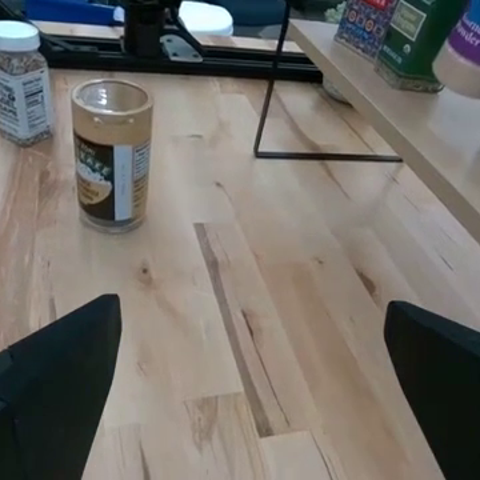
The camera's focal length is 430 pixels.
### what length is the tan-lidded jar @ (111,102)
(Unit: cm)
Around 12.2cm.

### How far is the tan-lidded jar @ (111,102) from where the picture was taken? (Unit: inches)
Around 12.9in.

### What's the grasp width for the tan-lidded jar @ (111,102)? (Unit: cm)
Around 5.6cm.

